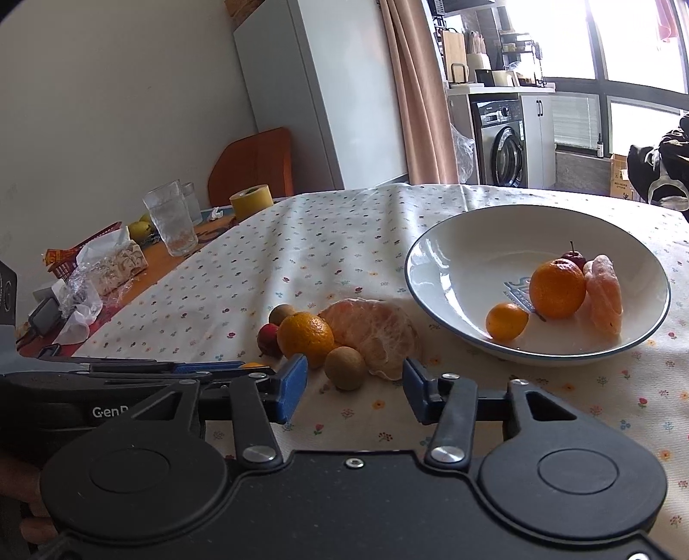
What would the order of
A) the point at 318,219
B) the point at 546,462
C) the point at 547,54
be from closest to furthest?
the point at 546,462 < the point at 318,219 < the point at 547,54

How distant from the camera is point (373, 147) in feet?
3.604

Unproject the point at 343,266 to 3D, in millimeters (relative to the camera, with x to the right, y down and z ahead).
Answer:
(-10, -19, 327)

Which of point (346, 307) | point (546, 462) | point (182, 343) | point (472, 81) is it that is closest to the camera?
point (546, 462)

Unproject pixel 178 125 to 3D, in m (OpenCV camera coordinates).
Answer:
(-0.746, -0.675, 1.090)

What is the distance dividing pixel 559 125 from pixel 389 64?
195.2 cm

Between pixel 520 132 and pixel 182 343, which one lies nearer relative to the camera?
pixel 182 343

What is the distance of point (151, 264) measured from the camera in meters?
0.511

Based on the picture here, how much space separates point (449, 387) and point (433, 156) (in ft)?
4.106

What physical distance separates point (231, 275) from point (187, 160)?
1.104 meters

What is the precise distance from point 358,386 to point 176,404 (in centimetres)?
12.9

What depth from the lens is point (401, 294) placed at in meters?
0.260

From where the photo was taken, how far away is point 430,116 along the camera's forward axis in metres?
1.135

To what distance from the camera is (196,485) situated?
0.143 feet

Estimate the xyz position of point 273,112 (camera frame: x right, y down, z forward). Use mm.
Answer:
(-328, -697, 1143)

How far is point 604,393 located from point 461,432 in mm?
148

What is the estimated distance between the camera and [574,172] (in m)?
2.069

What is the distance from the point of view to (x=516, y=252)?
270mm

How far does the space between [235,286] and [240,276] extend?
1.00 inches

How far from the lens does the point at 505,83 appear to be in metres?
1.516

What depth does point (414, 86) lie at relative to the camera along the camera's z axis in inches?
41.58

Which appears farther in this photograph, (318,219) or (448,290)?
(318,219)
